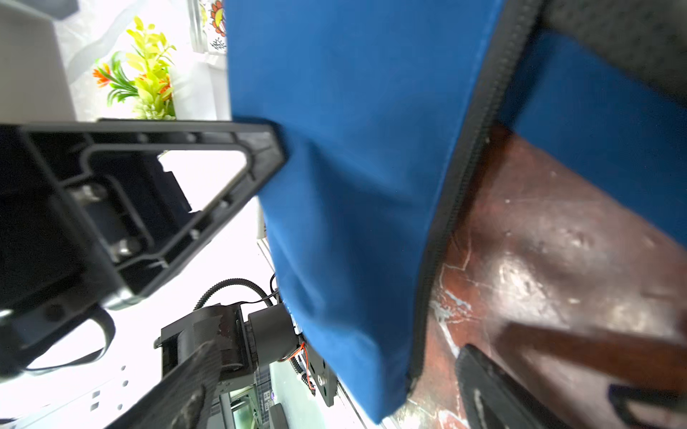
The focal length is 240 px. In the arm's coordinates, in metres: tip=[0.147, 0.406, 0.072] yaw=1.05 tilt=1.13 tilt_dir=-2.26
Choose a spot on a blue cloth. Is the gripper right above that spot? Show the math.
Blue cloth: pixel (607, 126)
Where the gripper would land: (426, 314)
Gap right in the image ≈ 0.039 m
Gap up in the image ≈ 0.079 m
Image right, in the arm's axes = (cos(yaw), sin(yaw)) = (cos(1.05), sin(1.05)) = (0.498, 0.867)
Image up, in the arm's axes = (-sin(yaw), cos(yaw)) = (-0.867, 0.498)
Move = gap right × image right + gap up × image up = 0.039 × (0.498, 0.867) + 0.079 × (-0.867, 0.498) = (-0.049, 0.073) m
Goal = tip + move = (0.147, 0.406) + (-0.049, 0.073) = (0.098, 0.479) m
Length of the move = √((-0.049)² + 0.073²) = 0.088 m
Lined up (within 0.02 m)? 0.088 ≥ 0.02, so no
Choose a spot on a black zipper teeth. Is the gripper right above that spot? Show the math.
Black zipper teeth: pixel (502, 54)
Where the gripper would land: (426, 314)
Gap right in the image ≈ 0.017 m
Gap up in the image ≈ 0.096 m
Image right, in the arm's axes = (cos(yaw), sin(yaw)) = (cos(1.05), sin(1.05)) = (0.498, 0.867)
Image up, in the arm's axes = (-sin(yaw), cos(yaw)) = (-0.867, 0.498)
Move = gap right × image right + gap up × image up = 0.017 × (0.498, 0.867) + 0.096 × (-0.867, 0.498) = (-0.075, 0.063) m
Goal = tip + move = (0.147, 0.406) + (-0.075, 0.063) = (0.072, 0.469) m
Length of the move = √((-0.075)² + 0.063²) = 0.098 m
Lined up (within 0.02 m)? 0.098 ≥ 0.02, so no
